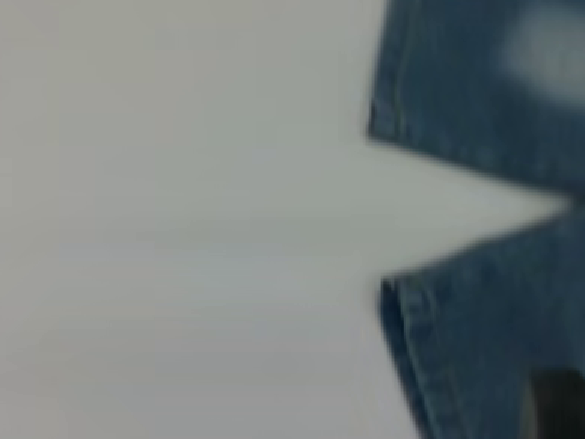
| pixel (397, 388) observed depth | 0.48 meters |
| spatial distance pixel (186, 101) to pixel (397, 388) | 0.22 meters |
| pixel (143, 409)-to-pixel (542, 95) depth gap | 0.11 meters |
